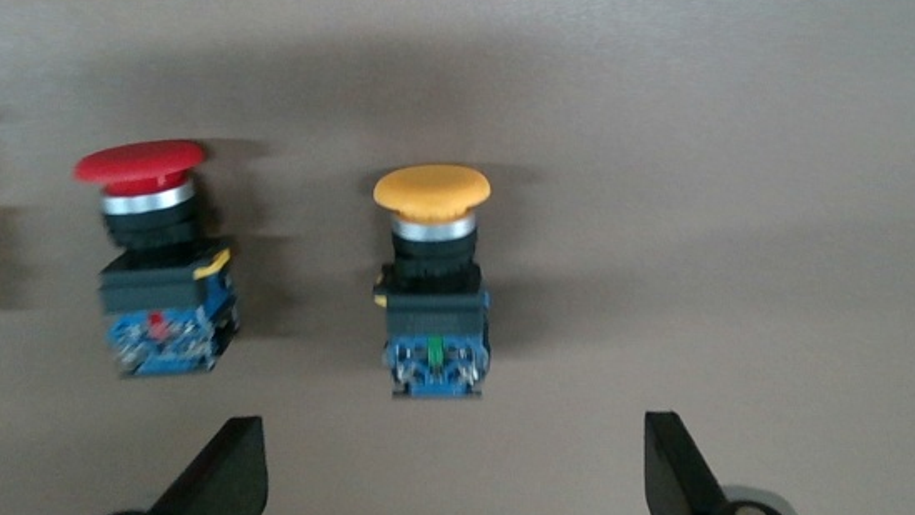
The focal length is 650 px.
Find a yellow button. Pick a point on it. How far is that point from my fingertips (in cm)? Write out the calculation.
Where the fingertips would meet: pixel (454, 425), depth ≈ 16.4 cm
Yellow button: pixel (435, 192), depth ≈ 21.6 cm
Ahead = object depth − fingertip depth = 21.6 − 16.4 = 5.2 cm
Right of the fingertips ≈ -1.0 cm
Down from the fingertips ≈ -5.9 cm
Distance = √(ahead² + right² + down²) = √(5.2² + (-1.0)² + (-5.9)²) = 7.9 cm
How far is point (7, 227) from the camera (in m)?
0.24
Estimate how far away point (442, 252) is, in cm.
21.7
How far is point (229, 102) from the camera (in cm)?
23.1
